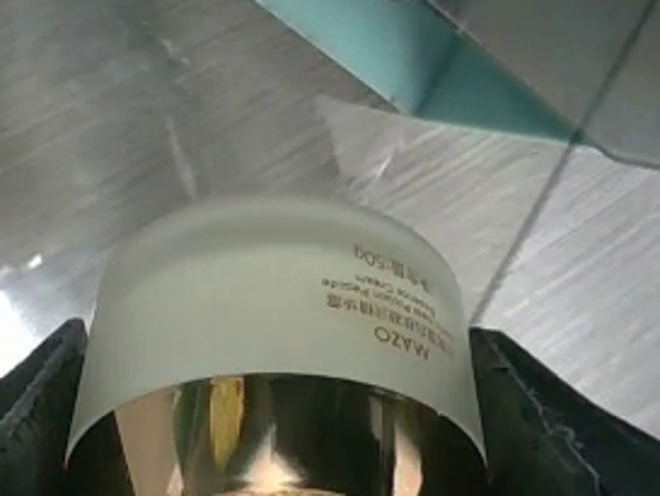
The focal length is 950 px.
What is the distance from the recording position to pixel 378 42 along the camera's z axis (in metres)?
0.256

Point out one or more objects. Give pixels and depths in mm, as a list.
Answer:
- gold jar [271,465]: 97 mm

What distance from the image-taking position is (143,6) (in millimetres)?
233

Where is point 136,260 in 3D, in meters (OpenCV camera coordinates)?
(-0.026, 0.002, 0.128)

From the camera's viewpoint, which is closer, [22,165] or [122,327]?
[122,327]

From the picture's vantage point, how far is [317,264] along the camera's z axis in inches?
4.64

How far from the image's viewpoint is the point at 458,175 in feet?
0.939

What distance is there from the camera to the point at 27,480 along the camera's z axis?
0.101m

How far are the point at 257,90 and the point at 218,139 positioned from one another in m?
0.017

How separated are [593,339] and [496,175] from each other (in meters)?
0.073

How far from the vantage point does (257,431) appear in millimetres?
100

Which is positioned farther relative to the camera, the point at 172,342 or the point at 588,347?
the point at 588,347

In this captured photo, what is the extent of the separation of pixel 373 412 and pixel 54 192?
0.149 metres

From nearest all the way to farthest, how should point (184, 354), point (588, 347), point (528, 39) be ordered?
1. point (184, 354)
2. point (528, 39)
3. point (588, 347)

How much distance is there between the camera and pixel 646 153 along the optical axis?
184mm

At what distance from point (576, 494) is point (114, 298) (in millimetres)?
66

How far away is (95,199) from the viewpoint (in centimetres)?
23.7

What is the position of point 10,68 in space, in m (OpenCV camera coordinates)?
(-0.075, -0.042, 0.221)
